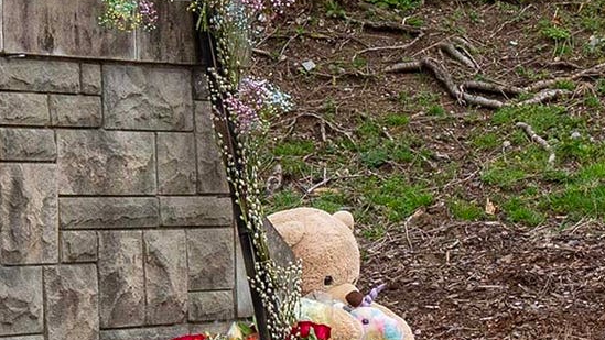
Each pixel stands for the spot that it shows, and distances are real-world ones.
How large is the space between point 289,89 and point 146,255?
5854 mm

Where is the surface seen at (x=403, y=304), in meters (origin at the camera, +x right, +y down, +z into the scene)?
(0.56, 0.74, 8.11)

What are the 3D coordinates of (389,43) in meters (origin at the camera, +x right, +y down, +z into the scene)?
(0.70, -1.02, 11.83)

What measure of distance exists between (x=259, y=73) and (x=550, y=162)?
8.86 feet

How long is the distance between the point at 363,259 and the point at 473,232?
0.73m

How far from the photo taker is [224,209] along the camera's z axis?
5823 millimetres

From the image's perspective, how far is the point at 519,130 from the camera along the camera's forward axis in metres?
10.4

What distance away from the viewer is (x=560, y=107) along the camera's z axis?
1061 cm

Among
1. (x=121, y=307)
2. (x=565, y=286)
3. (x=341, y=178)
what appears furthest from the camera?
(x=341, y=178)

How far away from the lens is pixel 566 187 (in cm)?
946

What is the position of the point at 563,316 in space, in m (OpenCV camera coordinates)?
(1.36, 0.76, 7.62)

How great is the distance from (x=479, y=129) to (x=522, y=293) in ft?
8.97

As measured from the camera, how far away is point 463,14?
12071 mm

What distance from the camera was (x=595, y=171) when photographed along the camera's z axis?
953 centimetres

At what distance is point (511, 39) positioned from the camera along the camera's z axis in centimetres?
1167

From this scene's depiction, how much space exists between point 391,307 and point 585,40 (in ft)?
13.7

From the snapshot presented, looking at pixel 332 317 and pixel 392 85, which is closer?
pixel 332 317

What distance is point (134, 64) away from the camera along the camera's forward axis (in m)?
5.55

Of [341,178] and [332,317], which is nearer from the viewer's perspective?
[332,317]

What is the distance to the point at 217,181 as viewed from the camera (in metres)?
5.81

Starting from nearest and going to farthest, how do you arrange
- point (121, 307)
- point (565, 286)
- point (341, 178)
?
point (121, 307), point (565, 286), point (341, 178)

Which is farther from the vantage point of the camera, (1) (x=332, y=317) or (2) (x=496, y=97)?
(2) (x=496, y=97)

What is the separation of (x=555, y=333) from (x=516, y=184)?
7.85ft
